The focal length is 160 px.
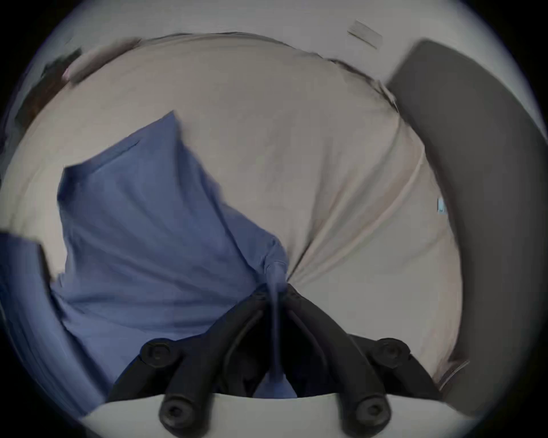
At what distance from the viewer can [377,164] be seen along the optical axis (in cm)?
22.1

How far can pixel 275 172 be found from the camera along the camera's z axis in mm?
158

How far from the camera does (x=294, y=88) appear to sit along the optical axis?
9.38 inches

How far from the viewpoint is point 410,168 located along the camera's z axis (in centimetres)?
28.2

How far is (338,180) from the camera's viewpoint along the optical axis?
0.173 m

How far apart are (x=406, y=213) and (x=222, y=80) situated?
364 mm

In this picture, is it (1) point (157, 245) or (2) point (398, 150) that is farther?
(2) point (398, 150)

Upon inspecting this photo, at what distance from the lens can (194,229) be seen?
131mm

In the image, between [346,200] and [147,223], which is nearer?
[147,223]

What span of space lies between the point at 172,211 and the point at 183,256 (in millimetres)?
42

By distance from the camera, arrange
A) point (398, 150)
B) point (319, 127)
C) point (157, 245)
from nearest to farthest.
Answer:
point (157, 245) < point (319, 127) < point (398, 150)

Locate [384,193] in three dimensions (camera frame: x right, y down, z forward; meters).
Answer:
(0.159, -0.038, 0.198)

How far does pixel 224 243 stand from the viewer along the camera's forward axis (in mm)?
133

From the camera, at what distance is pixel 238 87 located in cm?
19.0

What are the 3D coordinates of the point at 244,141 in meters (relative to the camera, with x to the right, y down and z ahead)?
(-0.031, -0.083, 0.157)

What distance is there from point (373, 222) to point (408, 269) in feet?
0.313

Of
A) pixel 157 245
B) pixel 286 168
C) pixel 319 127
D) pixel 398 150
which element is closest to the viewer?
pixel 157 245

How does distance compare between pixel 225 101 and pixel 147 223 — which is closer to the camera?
pixel 147 223

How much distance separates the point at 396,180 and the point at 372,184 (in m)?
0.089

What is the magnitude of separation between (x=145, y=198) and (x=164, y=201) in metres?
0.022

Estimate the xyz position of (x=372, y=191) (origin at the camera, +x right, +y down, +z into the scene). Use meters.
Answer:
(0.132, -0.037, 0.190)

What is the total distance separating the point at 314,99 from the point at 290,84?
0.185 feet

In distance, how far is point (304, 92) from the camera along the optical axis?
0.244m
